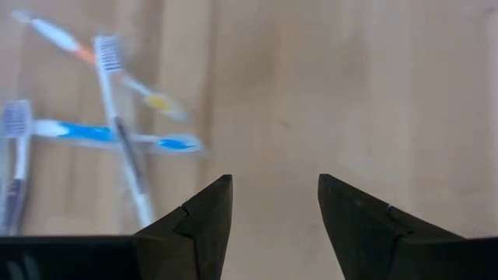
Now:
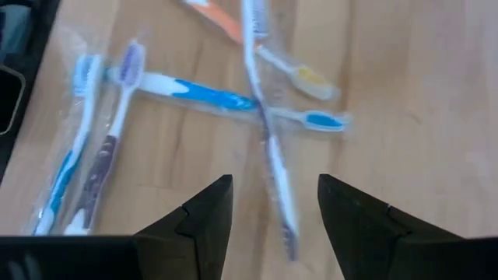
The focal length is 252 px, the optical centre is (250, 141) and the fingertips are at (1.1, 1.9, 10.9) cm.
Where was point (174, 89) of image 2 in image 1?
[59, 131]
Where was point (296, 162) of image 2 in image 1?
[165, 185]
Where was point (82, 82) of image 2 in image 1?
out of view
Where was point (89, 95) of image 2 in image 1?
out of view
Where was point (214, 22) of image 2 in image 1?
[89, 65]
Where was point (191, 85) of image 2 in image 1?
[71, 126]
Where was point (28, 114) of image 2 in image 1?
out of view
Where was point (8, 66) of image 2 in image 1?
out of view
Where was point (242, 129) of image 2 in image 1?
[117, 159]
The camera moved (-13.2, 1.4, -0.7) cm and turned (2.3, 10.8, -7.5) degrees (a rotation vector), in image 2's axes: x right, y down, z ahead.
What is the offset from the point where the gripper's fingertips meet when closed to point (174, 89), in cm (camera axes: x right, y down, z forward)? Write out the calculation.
Same point in image 1: (59, 131)
Lens distortion: small
With the camera's turn undone = (59, 131) rotated by (-2.3, -10.8, 7.5) degrees = (-25, 107)
Shift in x = -25 - 174 = -199 px
Pixels from centre = -25 - 250 = -275 px
Depth = (focal length * move right - pixels from centre * move ahead) / shift = (252 * (-13.2) - (-275) * (-0.7)) / (-199) = (-3326.4 - 192.5) / (-199) = -3518.9 / (-199) = 17.7 cm
Right of the camera = (x - centre x) * depth / focal length = (174 - 250) * 17.7 / 252 = -5.3 cm
Down from the camera = (y - centre y) * depth / focal length = (89 - 141) * 17.7 / 252 = -3.7 cm
Offset = (right, down, depth) - fingertips = (-5.3, -3.7, 17.7) - (1.1, 1.9, 10.9) = (-6.4, -5.6, 6.8) cm
Between the fingers? no
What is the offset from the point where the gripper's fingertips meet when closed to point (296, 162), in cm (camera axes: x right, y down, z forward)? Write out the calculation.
Same point in image 1: (165, 185)
Lens distortion: small
With the camera's turn undone = (165, 185) rotated by (-2.3, -10.8, 7.5) degrees = (101, 184)
Shift in x = 101 - 296 = -195 px
Pixels from centre = 101 - 250 = -149 px
Depth = (focal length * move right - pixels from centre * move ahead) / shift = (252 * (-13.2) - (-149) * (-0.7)) / (-195) = (-3326.4 - 104.3) / (-195) = -3430.7 / (-195) = 17.6 cm
Right of the camera = (x - centre x) * depth / focal length = (296 - 250) * 17.6 / 252 = 3.2 cm
Down from the camera = (y - centre y) * depth / focal length = (162 - 141) * 17.6 / 252 = 1.5 cm
Offset = (right, down, depth) - fingertips = (3.2, 1.5, 17.6) - (1.1, 1.9, 10.9) = (2.1, -0.4, 6.7) cm
Between the fingers? no
